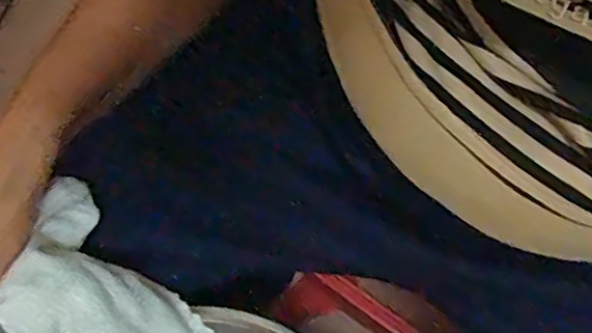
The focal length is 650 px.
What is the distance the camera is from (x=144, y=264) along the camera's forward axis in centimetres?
44.5

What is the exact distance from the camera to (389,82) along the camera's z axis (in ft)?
1.095

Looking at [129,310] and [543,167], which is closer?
[543,167]

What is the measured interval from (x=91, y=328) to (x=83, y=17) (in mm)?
174

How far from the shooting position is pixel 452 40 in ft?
1.038

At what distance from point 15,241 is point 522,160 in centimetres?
26.8

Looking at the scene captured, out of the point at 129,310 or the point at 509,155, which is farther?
the point at 129,310

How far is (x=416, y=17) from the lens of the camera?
0.324m

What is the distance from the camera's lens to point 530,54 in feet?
0.983

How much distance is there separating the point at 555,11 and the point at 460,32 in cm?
6.7

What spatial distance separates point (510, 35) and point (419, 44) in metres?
0.044

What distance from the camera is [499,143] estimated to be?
0.316 m

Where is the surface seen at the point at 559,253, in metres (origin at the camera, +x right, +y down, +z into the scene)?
(0.144, 0.047, 0.347)

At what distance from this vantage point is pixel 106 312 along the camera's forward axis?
0.348 m

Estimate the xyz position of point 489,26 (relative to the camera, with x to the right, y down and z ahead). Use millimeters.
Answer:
(91, -65, 306)

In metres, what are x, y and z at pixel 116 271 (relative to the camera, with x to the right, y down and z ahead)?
(-0.103, 0.061, 0.374)

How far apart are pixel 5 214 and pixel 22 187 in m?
0.016

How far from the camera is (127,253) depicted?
0.440 m

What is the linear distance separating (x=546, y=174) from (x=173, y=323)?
22.4 cm

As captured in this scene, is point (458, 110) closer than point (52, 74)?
Yes

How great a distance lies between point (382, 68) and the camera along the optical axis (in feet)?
1.103
